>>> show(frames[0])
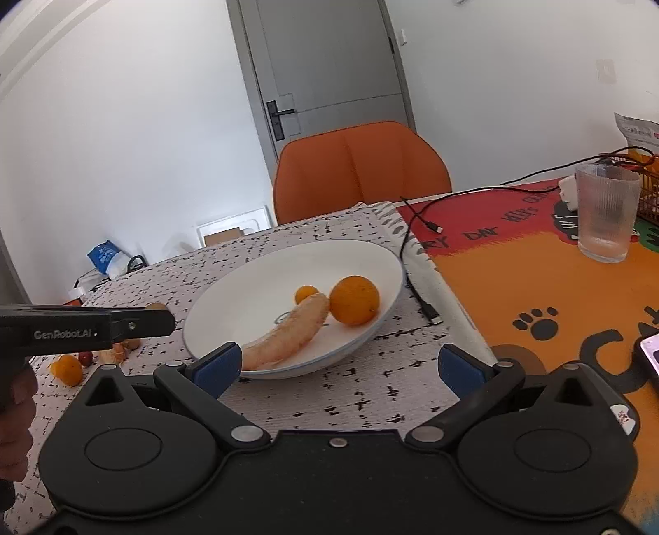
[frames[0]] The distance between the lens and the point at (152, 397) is 7.4 centimetres.
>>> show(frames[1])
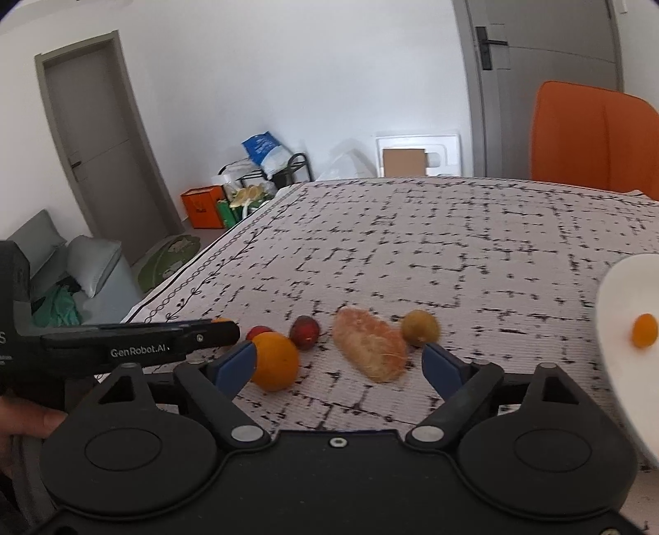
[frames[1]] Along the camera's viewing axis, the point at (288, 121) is 175.1 centimetres out.
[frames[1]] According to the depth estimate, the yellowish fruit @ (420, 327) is 19.4 centimetres from the camera.
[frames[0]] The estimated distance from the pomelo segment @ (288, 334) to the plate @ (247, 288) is 13.0 centimetres.
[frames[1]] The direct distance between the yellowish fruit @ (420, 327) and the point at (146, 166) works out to 272.6 centimetres.
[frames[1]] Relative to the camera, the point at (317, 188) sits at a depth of 50.2 centimetres.
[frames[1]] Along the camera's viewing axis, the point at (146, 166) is 212.7 centimetres out.
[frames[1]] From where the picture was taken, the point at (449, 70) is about 121.4 centimetres away.
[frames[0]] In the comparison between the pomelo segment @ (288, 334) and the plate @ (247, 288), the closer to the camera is the pomelo segment.
